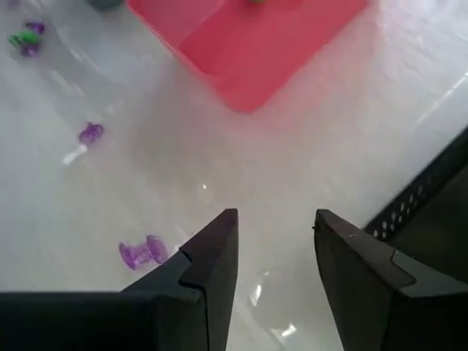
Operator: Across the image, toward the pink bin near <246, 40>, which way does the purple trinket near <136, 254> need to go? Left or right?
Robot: right
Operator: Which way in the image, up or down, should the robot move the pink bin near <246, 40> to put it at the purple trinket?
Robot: down
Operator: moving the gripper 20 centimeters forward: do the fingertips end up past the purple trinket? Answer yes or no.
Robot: yes
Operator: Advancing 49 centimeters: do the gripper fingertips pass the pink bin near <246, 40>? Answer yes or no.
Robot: yes
